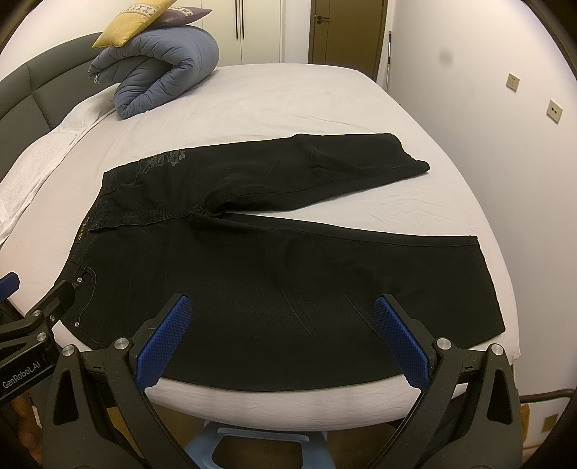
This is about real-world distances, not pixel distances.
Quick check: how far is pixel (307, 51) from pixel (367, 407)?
316.9 cm

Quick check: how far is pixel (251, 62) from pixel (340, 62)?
113.4 cm

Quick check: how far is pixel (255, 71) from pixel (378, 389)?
129.6 cm

